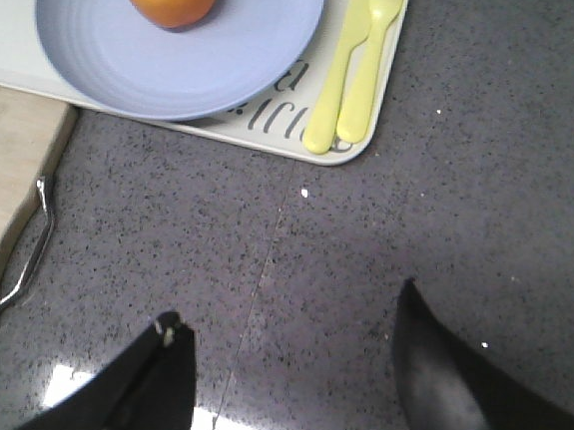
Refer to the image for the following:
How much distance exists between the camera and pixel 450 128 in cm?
36.7

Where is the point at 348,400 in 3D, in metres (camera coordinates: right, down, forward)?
(0.039, 0.117, 0.314)

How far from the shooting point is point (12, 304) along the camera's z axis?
1.127ft

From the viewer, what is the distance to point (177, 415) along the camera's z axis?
102mm

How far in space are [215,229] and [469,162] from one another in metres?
0.190

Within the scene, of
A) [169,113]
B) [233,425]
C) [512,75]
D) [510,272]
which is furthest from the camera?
[512,75]

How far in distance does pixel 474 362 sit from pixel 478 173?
29.5cm

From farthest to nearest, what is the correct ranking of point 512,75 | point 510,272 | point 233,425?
point 512,75
point 510,272
point 233,425

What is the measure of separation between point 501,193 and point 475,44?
0.124m

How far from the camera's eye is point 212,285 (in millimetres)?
341

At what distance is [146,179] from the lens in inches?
14.46

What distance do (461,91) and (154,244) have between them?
0.256m

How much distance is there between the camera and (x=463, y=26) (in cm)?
39.3

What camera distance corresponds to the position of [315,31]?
0.396 metres

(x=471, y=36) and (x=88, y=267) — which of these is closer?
(x=88, y=267)

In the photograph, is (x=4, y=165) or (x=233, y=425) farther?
(x=4, y=165)

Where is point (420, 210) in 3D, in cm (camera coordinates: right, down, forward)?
(9.5, -0.4, 34.9)

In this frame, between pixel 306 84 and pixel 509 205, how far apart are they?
172 mm

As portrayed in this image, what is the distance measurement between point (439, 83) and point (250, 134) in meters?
0.150

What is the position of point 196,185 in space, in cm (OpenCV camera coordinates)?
(-6.7, -2.2, 36.4)

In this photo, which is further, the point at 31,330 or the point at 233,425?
the point at 31,330

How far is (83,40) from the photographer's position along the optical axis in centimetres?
39.7

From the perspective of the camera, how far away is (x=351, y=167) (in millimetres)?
362
